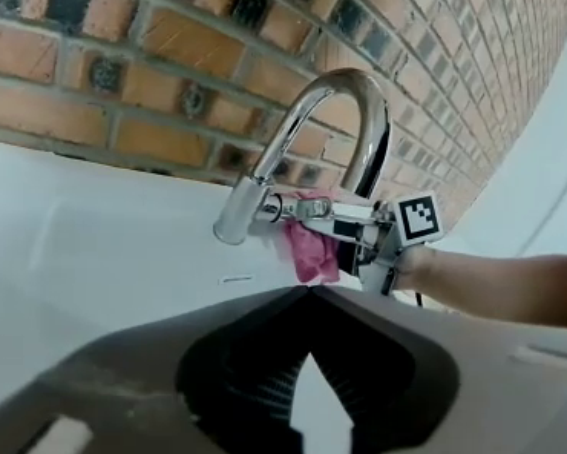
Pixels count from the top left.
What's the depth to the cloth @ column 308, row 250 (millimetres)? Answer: Approximately 327 mm.
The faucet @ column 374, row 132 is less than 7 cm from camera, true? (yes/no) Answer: no
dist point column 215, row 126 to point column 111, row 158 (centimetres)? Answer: approx 13.9 cm
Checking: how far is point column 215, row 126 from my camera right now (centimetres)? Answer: The camera is 26.9 cm from point column 215, row 126.
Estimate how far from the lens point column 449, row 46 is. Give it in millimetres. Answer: 292 mm or so.
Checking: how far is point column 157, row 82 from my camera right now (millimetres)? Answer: Close to 202 mm.
